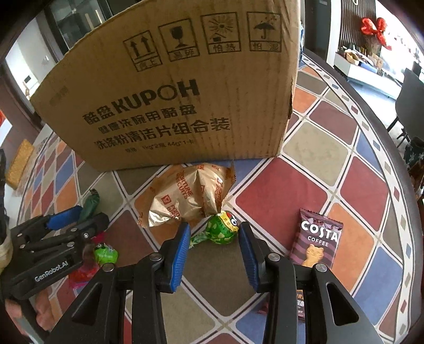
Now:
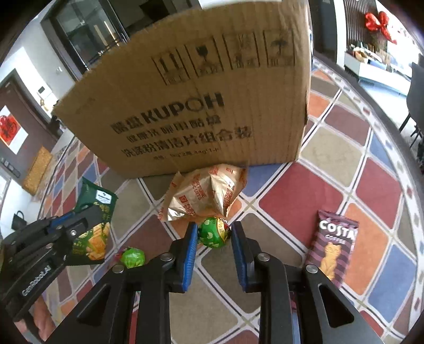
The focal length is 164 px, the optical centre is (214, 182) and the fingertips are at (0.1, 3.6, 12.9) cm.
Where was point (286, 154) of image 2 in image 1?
[267, 149]
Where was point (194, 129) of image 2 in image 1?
[167, 119]
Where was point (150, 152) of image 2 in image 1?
[122, 144]
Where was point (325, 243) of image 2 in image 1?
[306, 245]
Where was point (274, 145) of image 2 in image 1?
[253, 138]
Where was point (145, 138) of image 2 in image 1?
[117, 129]
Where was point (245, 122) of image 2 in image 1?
[223, 113]
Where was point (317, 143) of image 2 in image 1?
[300, 139]
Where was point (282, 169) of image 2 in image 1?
[262, 165]
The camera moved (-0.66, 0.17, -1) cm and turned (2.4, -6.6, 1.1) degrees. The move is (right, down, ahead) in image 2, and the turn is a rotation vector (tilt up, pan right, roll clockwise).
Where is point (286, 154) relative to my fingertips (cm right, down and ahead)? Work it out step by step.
In image 1: (267, 149)
Lens distortion: small
Corrected for the turn = (267, 149) rotated by (-2.4, 6.6, -1.1) degrees = (288, 154)
Shift in x = 288 - 286 = 2 px, too small to triangulate
Estimated depth ~ 14.5 cm
Right of the camera ~ 6.9 cm
Down from the camera ~ -2.6 cm
From the fingertips = (right, down, depth) - fingertips = (6.9, -2.6, 14.5) - (0.1, 3.6, 12.9) = (6.8, -6.2, 1.6) cm
Would closing now pinch that exact spot? no
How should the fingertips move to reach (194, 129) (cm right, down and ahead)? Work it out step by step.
In image 1: (167, 119)
Lens distortion: small
Corrected for the turn = (167, 119) rotated by (-2.4, 6.6, -1.1) degrees = (186, 129)
Shift in x = 186 - 194 = -8 px, too small to triangulate
Estimated depth ~ 12.5 cm
Right of the camera ~ -1.6 cm
Down from the camera ~ -4.2 cm
From the fingertips = (right, down, depth) - fingertips = (-1.6, -4.2, 12.5) - (0.1, 3.6, 12.9) = (-1.7, -7.8, -0.4) cm
Would closing now pinch that exact spot? no
